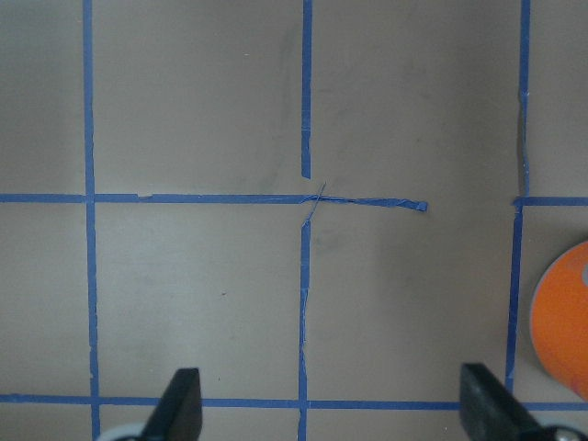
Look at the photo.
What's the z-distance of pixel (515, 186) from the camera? around 47.3 centimeters
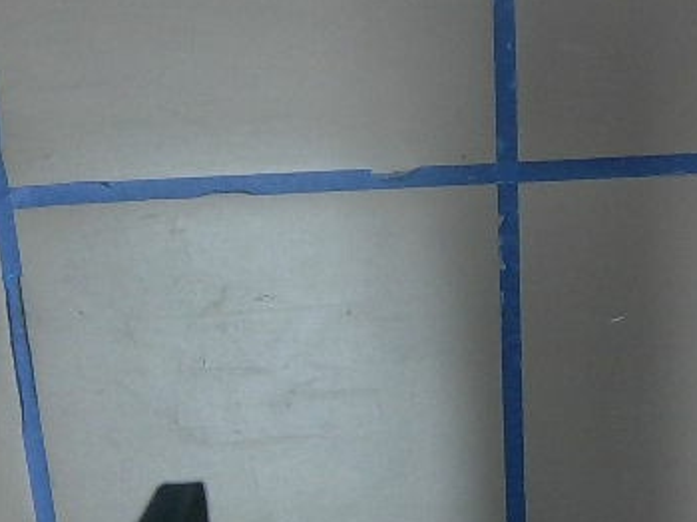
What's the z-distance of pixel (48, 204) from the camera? around 44.7 centimeters
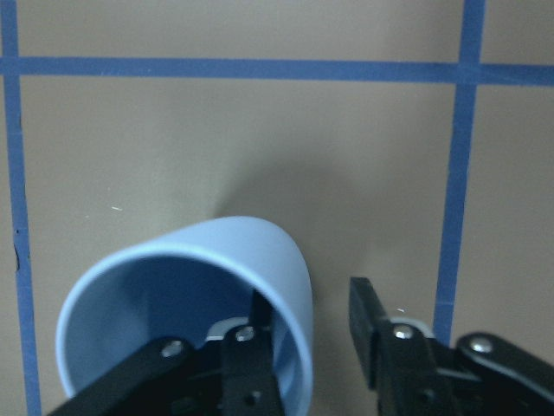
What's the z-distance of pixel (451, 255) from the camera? around 20.8 centimeters
